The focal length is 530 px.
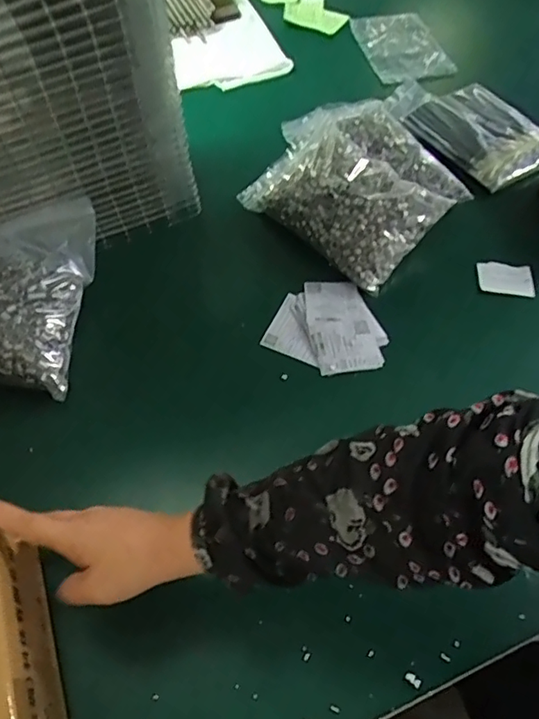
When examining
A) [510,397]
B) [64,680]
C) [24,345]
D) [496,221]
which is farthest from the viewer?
[496,221]

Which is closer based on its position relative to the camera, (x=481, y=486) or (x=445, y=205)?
(x=481, y=486)

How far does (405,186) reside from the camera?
2.079 ft

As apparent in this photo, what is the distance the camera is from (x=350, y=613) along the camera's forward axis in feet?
1.412

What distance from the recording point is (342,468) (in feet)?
1.056

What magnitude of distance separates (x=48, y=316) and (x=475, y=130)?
61.8 cm

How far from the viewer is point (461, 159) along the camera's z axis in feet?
2.491

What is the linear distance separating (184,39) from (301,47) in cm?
20.4

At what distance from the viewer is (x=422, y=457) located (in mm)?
301

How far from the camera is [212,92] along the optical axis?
858mm

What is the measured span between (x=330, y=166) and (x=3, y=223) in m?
0.372

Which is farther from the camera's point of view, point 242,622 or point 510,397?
point 242,622

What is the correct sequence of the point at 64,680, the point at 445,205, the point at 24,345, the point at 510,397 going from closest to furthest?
the point at 510,397 < the point at 64,680 < the point at 24,345 < the point at 445,205

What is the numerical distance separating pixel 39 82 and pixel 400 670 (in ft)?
1.886

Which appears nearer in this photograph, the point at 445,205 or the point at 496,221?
the point at 445,205

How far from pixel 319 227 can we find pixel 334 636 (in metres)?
0.420

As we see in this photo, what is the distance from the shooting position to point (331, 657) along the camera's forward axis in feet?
1.362

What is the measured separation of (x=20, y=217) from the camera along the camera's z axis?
1.890 ft

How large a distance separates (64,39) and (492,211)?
528mm

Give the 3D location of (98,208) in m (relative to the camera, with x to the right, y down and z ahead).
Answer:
(-0.195, -0.172, 0.609)

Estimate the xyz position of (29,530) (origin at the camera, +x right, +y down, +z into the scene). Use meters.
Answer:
(-0.165, 0.117, 0.361)

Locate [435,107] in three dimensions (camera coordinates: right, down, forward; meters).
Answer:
(0.234, -0.356, 0.772)

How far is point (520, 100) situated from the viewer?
2.509 ft
